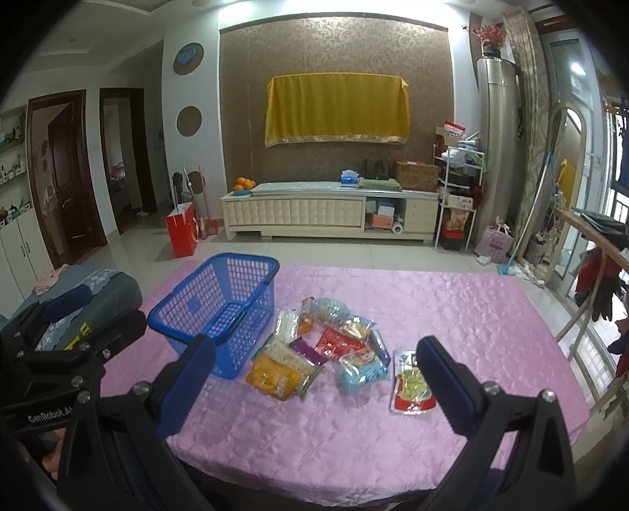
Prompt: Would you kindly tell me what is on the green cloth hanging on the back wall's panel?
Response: The cloth hanging there is actually yellow, not green.

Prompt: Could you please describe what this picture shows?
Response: A robot's grippers reach over a pink quilted surface holding a basket and a pile of colourful packets, in a living room with a long low cabinet against the far wall.

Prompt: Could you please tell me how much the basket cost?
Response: The photo can't tell me that.

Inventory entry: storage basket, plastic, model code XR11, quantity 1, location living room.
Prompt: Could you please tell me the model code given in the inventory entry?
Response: XR11

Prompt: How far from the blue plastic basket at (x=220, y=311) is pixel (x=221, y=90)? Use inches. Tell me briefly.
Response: roughly 80.3 inches

